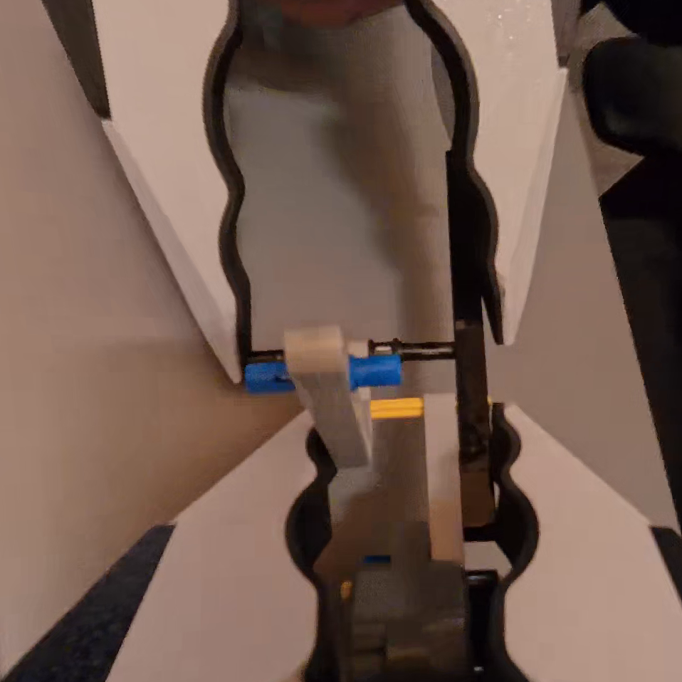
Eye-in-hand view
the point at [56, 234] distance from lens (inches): 7
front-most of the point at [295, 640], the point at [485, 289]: point at [295, 640]
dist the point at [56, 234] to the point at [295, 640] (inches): 5
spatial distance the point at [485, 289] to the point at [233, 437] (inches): 3
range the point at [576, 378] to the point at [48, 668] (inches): 9
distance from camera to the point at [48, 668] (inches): 3
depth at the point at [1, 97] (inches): 7
